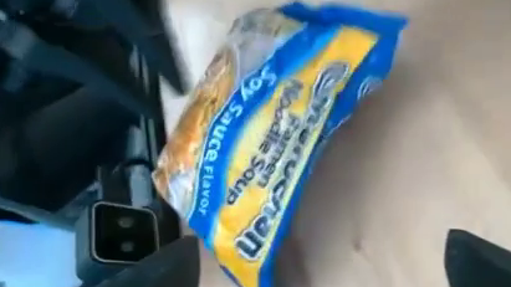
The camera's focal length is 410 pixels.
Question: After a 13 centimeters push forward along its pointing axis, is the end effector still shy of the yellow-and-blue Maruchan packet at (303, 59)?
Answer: no

